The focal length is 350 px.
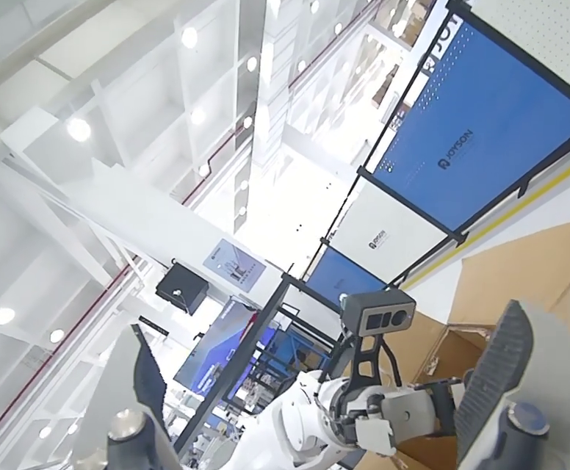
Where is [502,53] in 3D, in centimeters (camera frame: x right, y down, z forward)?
(123.2, -104.3, 200.3)

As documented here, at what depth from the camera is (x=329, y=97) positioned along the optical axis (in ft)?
23.869

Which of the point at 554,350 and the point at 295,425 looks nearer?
the point at 554,350

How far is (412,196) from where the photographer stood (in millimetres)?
3128

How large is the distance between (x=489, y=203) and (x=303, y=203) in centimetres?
444.8

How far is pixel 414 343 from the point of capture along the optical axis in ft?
1.918

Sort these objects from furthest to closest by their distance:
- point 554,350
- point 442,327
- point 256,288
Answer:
1. point 256,288
2. point 442,327
3. point 554,350

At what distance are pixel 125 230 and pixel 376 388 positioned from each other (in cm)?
464.5

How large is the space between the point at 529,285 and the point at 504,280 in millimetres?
59

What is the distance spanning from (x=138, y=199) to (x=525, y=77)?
4.191m

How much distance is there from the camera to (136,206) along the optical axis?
4.634 meters

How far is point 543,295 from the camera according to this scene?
0.357 meters

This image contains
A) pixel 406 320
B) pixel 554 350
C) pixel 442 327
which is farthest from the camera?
pixel 442 327

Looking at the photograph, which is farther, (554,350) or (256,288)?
(256,288)

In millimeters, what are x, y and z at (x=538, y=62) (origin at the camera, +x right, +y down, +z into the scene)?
(1417, -988, 1939)

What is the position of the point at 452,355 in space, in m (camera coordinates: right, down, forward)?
(0.278, 0.206, 0.552)

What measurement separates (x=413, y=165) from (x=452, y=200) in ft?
1.489

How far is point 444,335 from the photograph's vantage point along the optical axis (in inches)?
22.08

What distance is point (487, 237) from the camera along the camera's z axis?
2.657m

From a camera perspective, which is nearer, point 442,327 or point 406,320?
point 406,320

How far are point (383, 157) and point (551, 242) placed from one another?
271.8cm

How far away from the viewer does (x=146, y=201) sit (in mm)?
4649

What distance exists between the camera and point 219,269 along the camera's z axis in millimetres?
4205
